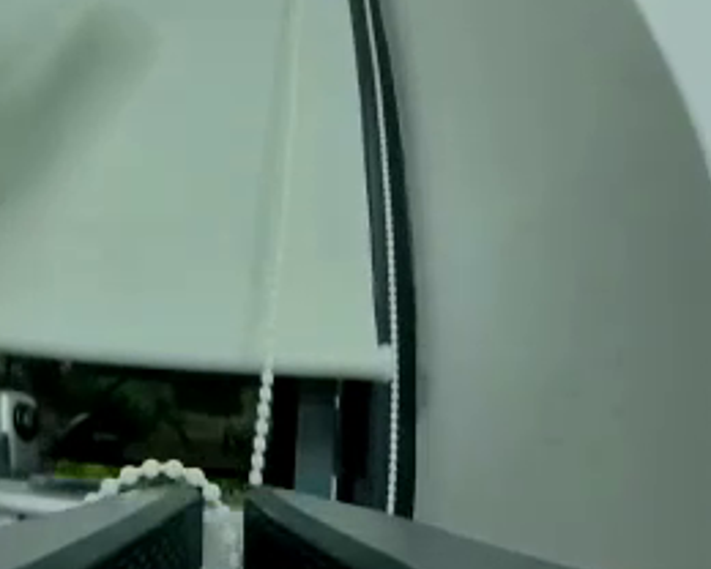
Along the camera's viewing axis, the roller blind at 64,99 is 10.3 inches out.
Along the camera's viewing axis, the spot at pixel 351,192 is 12.1 inches out.
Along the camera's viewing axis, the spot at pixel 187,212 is 10.5 inches out.
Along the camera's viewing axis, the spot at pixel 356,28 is 14.2 inches out.
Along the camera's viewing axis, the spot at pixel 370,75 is 14.0 inches out.
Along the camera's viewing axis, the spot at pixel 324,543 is 2.9 inches out.
